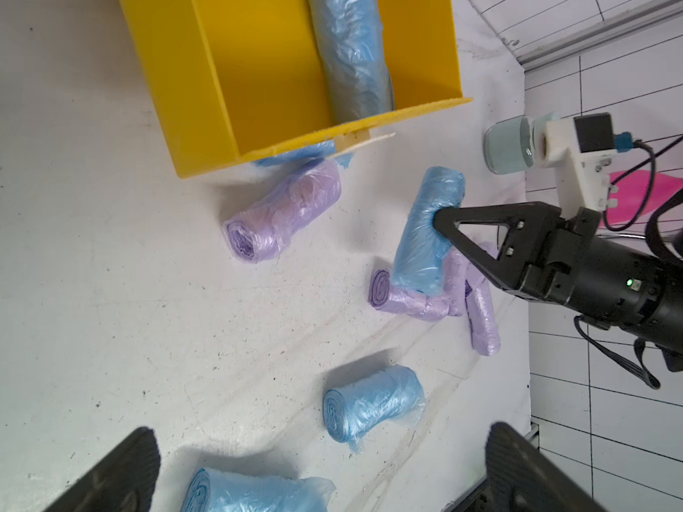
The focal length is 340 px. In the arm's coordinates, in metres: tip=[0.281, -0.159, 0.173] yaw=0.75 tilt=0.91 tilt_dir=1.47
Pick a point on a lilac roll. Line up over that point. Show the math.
Lilac roll: at (258, 231)
Where the gripper would land: (137, 349)
Offset right in the image: about 0.063 m
Offset up in the image: about 0.070 m
Image right, in the arm's axes = (cos(yaw), sin(yaw)) = (cos(0.75), sin(0.75)) = (0.732, 0.682)
Image up, in the arm's axes = (-sin(yaw), cos(yaw)) = (-0.682, 0.732)
Move = offset right * image right + offset up * image up = 0.063 * (0.732, 0.682) + 0.070 * (-0.682, 0.732) = (-0.002, 0.094) m
Target = tip + move = (0.281, -0.159) + (-0.002, 0.094) = (0.279, -0.065) m
Distance to move = sqrt((-0.002)^2 + 0.094^2) = 0.094 m
Lined up already (within 0.02 m)? 0.094 >= 0.02, so no
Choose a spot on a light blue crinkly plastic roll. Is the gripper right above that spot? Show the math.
Light blue crinkly plastic roll: at (379, 398)
Where the gripper would land: (137, 349)
Offset right in the image: about 0.193 m
Offset up in the image: about -0.064 m
Image right, in the arm's axes = (cos(yaw), sin(yaw)) = (cos(0.75), sin(0.75)) = (0.732, 0.682)
Image up, in the arm's axes = (-sin(yaw), cos(yaw)) = (-0.682, 0.732)
Move = offset right * image right + offset up * image up = 0.193 * (0.732, 0.682) + (-0.064) * (-0.682, 0.732) = (0.185, 0.085) m
Target = tip + move = (0.281, -0.159) + (0.185, 0.085) = (0.466, -0.074) m
Distance to move = sqrt(0.185^2 + 0.085^2) = 0.204 m
Lined up (within 0.02 m)? 0.204 >= 0.02, so no
